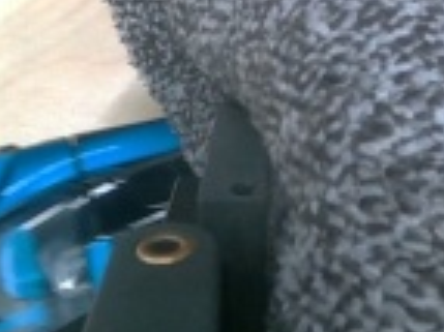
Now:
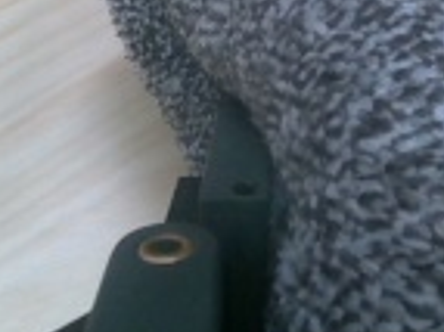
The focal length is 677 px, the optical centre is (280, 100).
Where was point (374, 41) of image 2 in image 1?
moved
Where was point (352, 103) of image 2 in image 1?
moved
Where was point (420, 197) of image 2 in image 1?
moved
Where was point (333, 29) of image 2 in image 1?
moved
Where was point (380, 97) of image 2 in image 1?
moved
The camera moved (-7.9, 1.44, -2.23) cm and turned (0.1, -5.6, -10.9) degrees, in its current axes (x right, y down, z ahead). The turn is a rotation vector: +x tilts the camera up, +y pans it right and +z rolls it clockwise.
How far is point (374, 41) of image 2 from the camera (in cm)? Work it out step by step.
Same point in image 1: it moved, so can't triangulate
Estimated depth ≈ 7.3 cm
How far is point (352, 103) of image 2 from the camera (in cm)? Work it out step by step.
Same point in image 1: it moved, so can't triangulate
Estimated depth ≈ 7.0 cm
